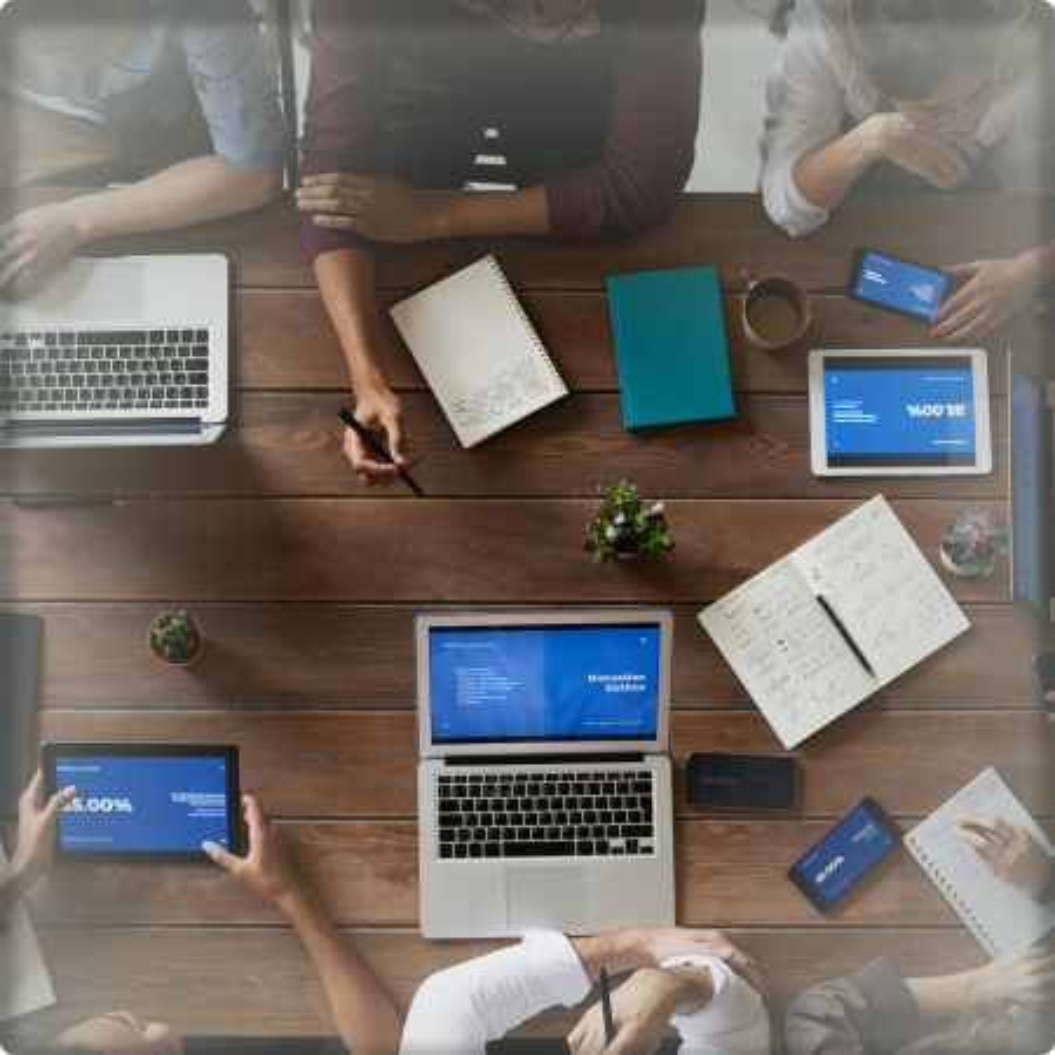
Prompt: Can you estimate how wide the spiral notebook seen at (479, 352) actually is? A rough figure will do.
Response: 15 centimeters

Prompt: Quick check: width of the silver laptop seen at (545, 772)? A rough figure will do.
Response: 31 centimeters

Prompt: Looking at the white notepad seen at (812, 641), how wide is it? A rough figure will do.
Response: 28 centimeters

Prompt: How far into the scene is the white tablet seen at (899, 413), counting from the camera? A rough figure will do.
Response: 162 centimeters

